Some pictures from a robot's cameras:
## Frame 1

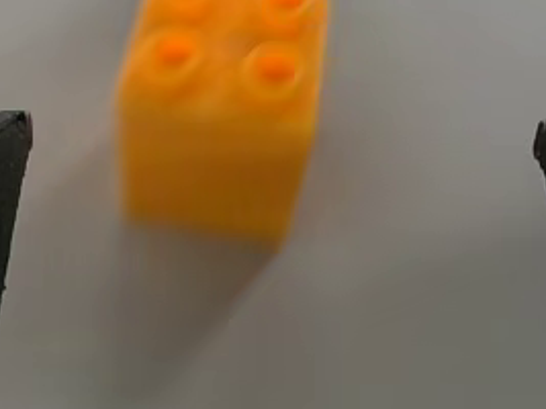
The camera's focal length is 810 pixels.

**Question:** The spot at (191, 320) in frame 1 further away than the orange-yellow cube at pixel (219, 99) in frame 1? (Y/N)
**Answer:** Y

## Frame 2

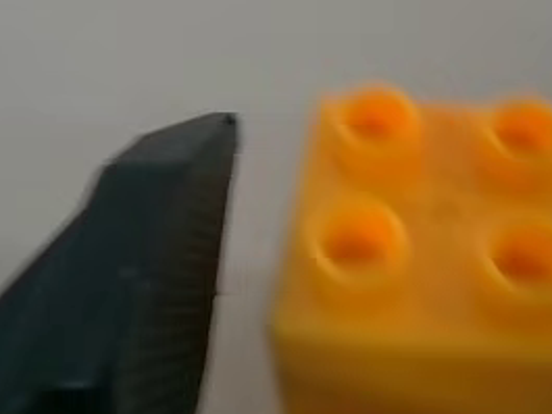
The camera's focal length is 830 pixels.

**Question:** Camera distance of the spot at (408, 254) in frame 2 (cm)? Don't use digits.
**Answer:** Nine centimetres

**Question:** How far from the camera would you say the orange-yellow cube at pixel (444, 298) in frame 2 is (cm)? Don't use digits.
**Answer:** Eight centimetres

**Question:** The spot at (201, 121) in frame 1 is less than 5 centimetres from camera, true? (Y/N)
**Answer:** N

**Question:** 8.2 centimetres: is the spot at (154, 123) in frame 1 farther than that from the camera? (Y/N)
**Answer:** Y

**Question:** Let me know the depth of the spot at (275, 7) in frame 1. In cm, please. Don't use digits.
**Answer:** Fourteen centimetres

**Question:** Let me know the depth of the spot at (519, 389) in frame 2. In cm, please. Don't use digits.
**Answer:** Eight centimetres

